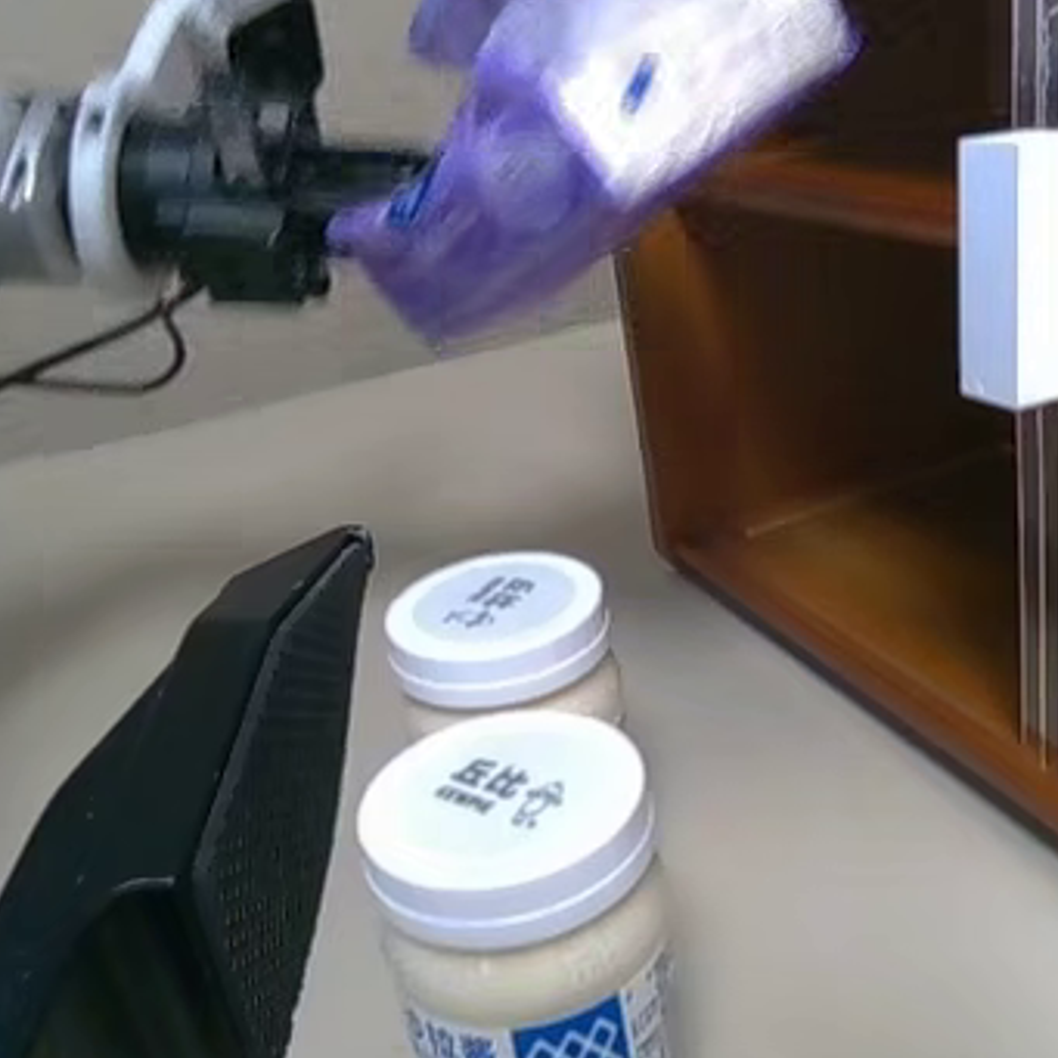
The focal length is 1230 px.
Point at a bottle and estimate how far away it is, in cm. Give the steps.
Location: (510, 870)
Endpoints: (387, 939), (666, 898)
Size in pixels = √((666 - 387)² + (939 - 898)²) = 282 px
Actual size ≈ 5.2 cm
Depth = focal length · actual size / size in pixels = 1230 · 5.2 / 282 = 22.7 cm
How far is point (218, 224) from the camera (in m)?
0.356
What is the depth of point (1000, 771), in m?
0.330
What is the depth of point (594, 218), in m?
0.275
